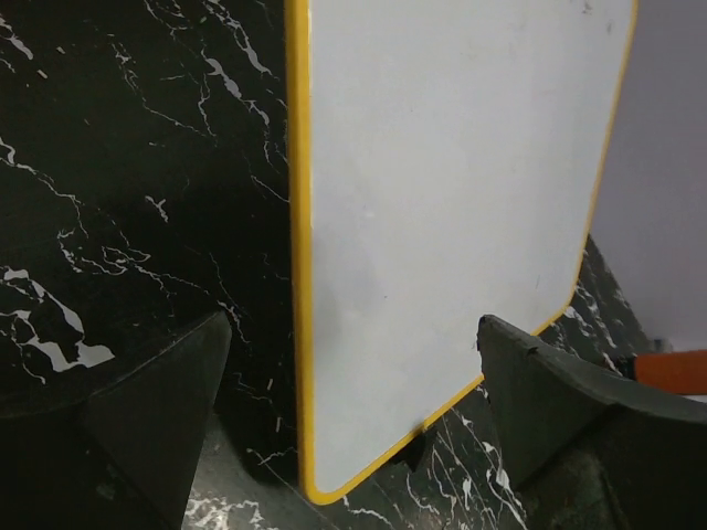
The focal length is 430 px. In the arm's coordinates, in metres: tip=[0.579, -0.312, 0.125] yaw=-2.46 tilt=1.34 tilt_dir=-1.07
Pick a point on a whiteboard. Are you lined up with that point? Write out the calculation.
Whiteboard: pixel (450, 120)
Going straight down, the gripper lands at: (304, 339)
Offset right in the picture ~ 0.043 m
Offset up in the picture ~ 0.103 m
Picture right, in the arm's axes = (cos(yaw), sin(yaw)) = (cos(-2.46), sin(-2.46)) = (-0.777, -0.630)
Picture up, in the arm's axes = (-sin(yaw), cos(yaw)) = (0.630, -0.777)
Move = offset right * picture right + offset up * picture up = 0.043 * (-0.777, -0.630) + 0.103 * (0.630, -0.777) = (0.031, -0.107) m
New position = tip + move = (0.579, -0.312) + (0.031, -0.107) = (0.610, -0.419) m
Length of the move = sqrt(0.031**2 + (-0.107)**2) = 0.111 m
Lined up (within 0.02 m)? 0.111 >= 0.02, so no
